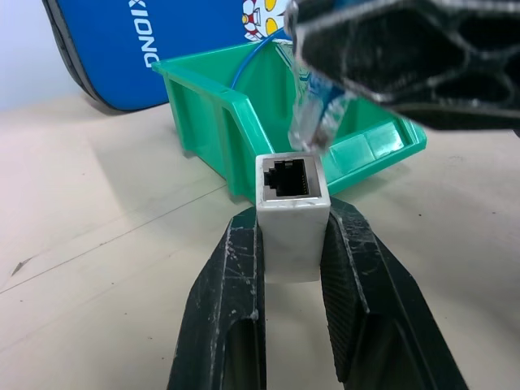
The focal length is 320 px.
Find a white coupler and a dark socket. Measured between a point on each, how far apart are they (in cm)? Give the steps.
White coupler: at (292, 213), depth ≈ 7.7 cm
Dark socket: at (291, 176), depth ≈ 8.7 cm
Offset across the image ≈ 0.9 cm
Depth offset = 8.7 - 7.7 = 1.0 cm
Total distance = sqrt(offset across the image^2 + depth offset^2) = sqrt(0.9^2 + 1.0^2) = 1.3 cm
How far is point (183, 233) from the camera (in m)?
0.184
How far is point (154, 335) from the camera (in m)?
0.128
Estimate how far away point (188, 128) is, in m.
0.251
